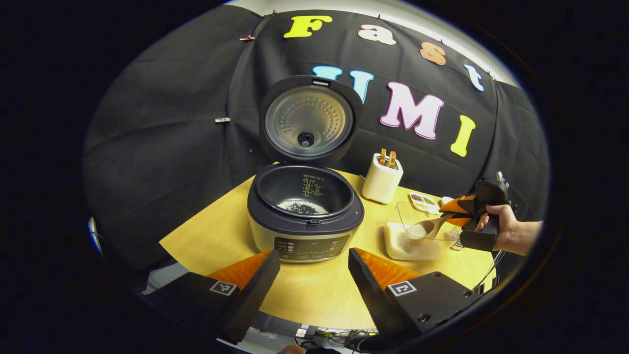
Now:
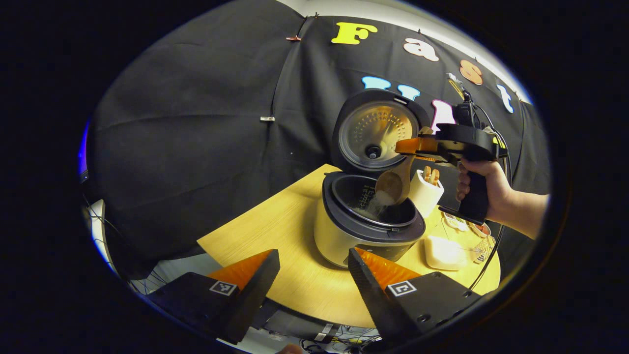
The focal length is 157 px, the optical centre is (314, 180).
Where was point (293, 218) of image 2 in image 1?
[240, 215]
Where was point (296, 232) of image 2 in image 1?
[240, 230]
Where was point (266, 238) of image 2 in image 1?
[214, 235]
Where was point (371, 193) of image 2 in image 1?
[312, 182]
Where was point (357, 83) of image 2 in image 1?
[308, 74]
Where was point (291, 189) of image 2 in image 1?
[242, 186]
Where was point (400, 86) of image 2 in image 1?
[352, 72]
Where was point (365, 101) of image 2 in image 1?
[284, 88]
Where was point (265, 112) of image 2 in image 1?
[220, 114]
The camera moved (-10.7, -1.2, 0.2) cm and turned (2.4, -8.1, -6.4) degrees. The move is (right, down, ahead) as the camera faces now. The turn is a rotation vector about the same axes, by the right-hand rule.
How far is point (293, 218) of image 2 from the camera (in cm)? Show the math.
Match in image 1: (240, 215)
Lens distortion: too large to triangulate
Depth by eye ≈ 43.3 cm
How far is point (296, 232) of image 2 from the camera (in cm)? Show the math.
Match in image 1: (240, 230)
Lens distortion: too large to triangulate
Depth by eye ≈ 37.9 cm
